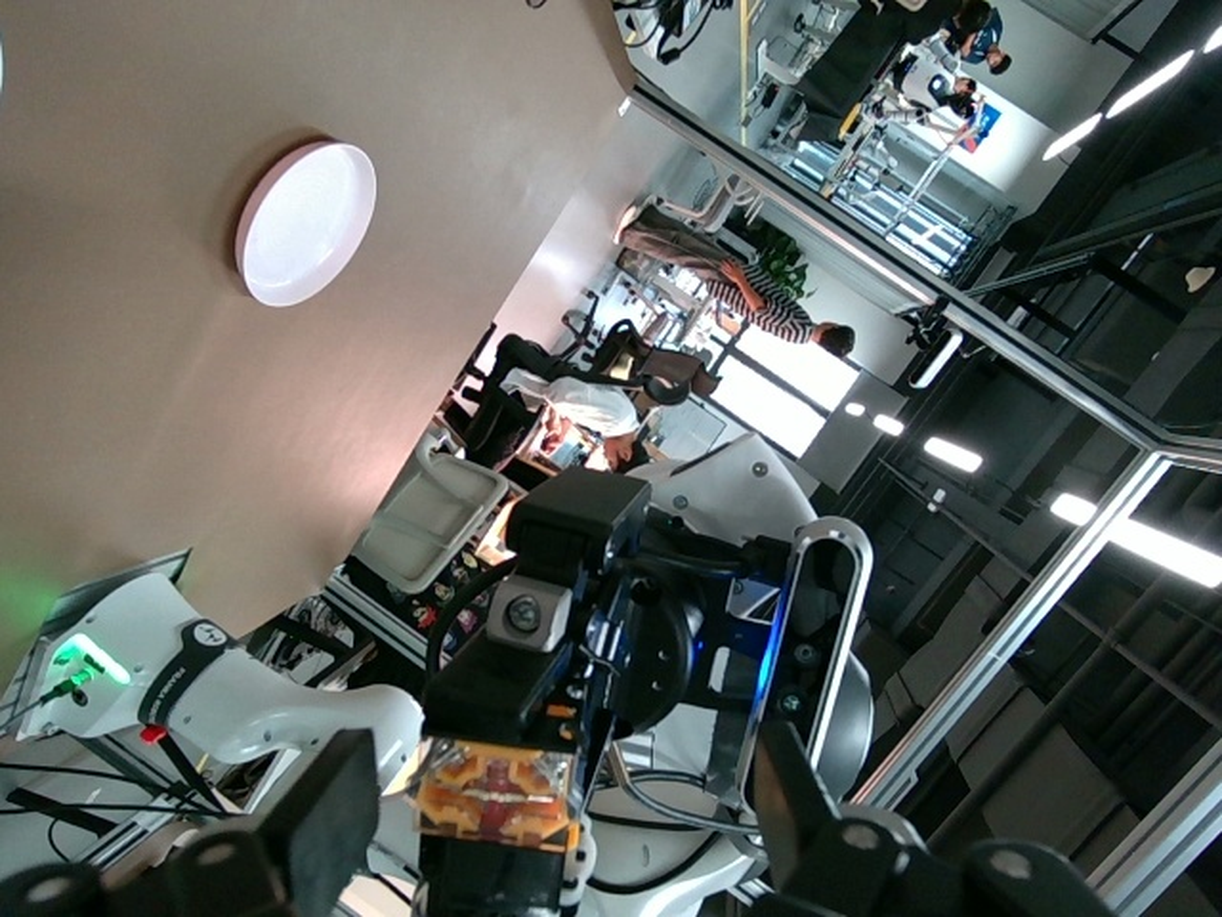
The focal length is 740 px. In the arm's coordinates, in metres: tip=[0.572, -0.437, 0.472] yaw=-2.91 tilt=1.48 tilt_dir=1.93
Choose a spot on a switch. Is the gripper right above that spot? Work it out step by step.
Switch: pixel (497, 795)
Spot straight below the gripper: left of the image
Error right in the image ≈ -0.021 m (measured in the arm's xy plane; from this camera angle, the point appears right of the landing spot)
Error up in the image ≈ -0.008 m
Image right, in the arm's axes = (cos(yaw), sin(yaw)) = (cos(-2.91), sin(-2.91)) = (-0.973, -0.230)
Image up, in the arm's axes = (-sin(yaw), cos(yaw)) = (0.230, -0.973)
Move = error right × image right + error up × image up = -0.021 × (-0.973, -0.230) + (-0.008) × (0.230, -0.973) = (0.019, 0.013) m
New position = tip + move = (0.572, -0.437) + (0.019, 0.013) = (0.591, -0.424) m
Length of the move = √(0.019² + 0.013²) = 0.023 m
Lined up (within 0.02 m)? 0.023 ≥ 0.02, so no
